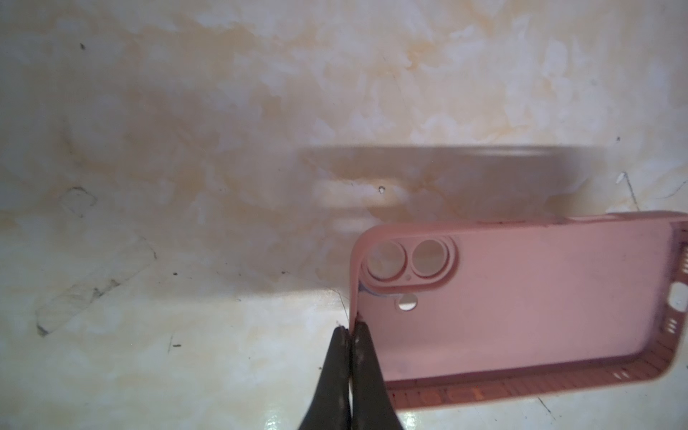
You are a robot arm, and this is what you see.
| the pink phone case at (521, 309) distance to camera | 10 centimeters. |
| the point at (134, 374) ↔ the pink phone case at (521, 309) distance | 19 centimeters. |
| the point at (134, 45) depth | 10 centimeters. |
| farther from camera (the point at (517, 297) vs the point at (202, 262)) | The point at (202, 262). |
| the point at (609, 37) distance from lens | 13 centimeters. |
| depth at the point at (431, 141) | 12 centimeters. |
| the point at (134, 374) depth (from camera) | 13 centimeters. |
